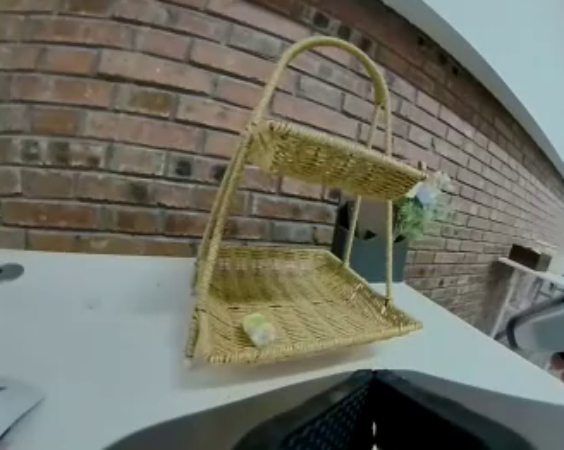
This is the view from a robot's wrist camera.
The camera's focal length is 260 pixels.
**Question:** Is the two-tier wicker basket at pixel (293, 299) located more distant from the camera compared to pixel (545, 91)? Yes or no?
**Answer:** No.

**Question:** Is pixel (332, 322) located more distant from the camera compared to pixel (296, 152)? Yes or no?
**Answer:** Yes.

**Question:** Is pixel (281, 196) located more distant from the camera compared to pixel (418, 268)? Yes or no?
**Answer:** No.

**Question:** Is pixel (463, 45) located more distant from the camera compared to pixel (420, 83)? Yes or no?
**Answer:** No.

